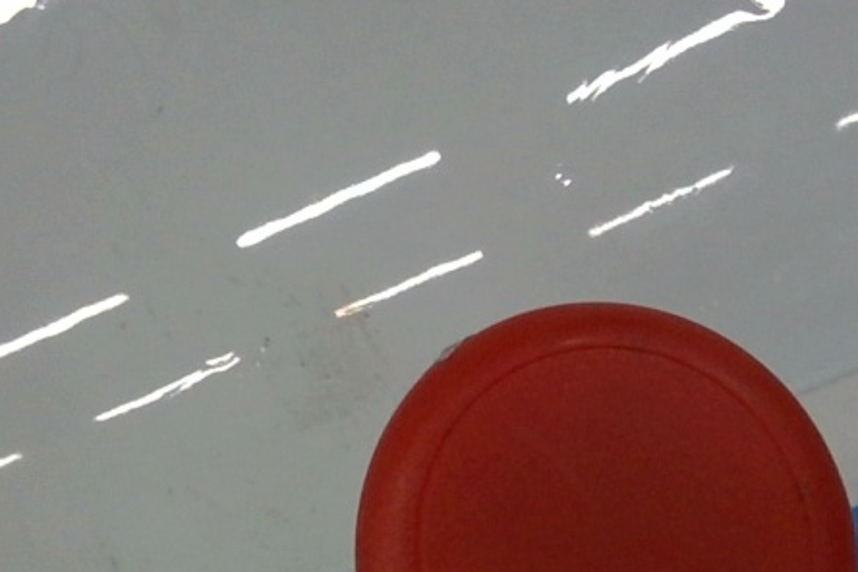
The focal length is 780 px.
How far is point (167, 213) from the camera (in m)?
0.575
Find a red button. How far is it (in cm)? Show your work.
Position in the image: (609, 547)
Edges: (356, 541), (855, 541)
Span in pixels = 855 − 356 = 499 px
True span ≈ 3.9 cm
Depth = focal length × true span / span in pixels = 780 × 3.9 / 499 = 6.1 cm
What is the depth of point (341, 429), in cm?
59.1
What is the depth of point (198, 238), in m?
0.575
